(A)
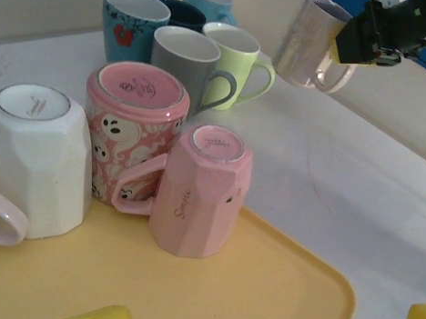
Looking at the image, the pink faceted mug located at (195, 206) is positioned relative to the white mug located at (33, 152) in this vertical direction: down.
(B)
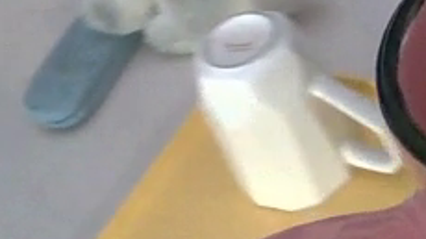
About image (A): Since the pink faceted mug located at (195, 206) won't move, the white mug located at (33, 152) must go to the right in the image to meet it.
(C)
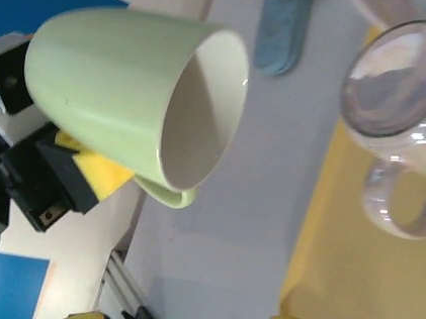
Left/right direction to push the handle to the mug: left.
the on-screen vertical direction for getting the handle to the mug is up
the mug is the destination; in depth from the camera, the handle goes closer
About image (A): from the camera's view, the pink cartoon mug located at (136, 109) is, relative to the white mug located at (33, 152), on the right.
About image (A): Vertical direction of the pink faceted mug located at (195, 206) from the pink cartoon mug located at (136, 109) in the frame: down
